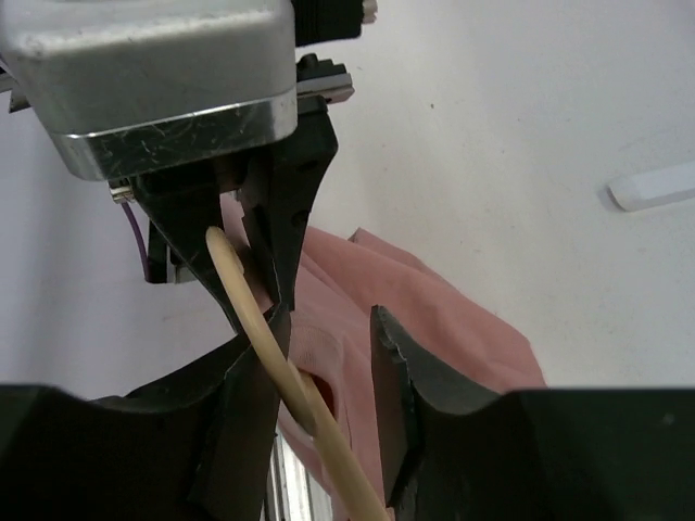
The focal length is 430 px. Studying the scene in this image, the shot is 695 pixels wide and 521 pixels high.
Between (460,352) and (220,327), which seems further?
(220,327)

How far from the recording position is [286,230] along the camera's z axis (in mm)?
167

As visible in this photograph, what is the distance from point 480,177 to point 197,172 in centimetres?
40.0

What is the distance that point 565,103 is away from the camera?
484mm

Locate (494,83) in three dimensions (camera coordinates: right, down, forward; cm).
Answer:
(17.9, -22.5, 51.5)

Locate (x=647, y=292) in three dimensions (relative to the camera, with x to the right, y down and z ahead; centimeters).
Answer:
(27.6, 2.3, 38.7)

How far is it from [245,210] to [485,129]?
38.9 cm

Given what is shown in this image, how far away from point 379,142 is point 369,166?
0.118ft

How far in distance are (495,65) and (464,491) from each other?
577 millimetres

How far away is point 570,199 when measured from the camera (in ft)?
1.435

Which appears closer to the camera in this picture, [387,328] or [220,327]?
[387,328]

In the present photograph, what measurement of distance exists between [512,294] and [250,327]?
13.81 inches

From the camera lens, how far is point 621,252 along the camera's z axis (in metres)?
0.406

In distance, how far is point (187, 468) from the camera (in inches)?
2.33

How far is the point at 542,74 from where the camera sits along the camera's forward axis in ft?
1.662

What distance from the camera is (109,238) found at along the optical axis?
53.5 centimetres

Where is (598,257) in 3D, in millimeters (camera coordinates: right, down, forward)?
(243, -9, 408)

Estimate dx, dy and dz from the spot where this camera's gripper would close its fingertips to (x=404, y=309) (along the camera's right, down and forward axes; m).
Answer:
(0.058, 0.022, 0.238)

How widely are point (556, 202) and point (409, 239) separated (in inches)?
6.13

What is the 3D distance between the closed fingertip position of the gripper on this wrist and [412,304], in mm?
246

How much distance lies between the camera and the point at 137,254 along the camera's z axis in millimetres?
516

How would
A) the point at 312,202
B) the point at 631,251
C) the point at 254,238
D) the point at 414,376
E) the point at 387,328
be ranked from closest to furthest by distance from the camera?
1. the point at 414,376
2. the point at 387,328
3. the point at 312,202
4. the point at 254,238
5. the point at 631,251

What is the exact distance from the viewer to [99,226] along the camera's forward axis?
0.546 metres

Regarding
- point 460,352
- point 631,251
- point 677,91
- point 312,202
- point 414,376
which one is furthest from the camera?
point 677,91

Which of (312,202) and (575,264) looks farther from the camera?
(575,264)

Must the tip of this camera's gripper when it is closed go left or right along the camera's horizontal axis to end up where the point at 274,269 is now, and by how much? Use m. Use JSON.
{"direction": "left", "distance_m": 0.025}

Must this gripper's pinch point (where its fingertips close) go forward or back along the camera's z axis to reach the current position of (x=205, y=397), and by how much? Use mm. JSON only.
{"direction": "back", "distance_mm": 80}
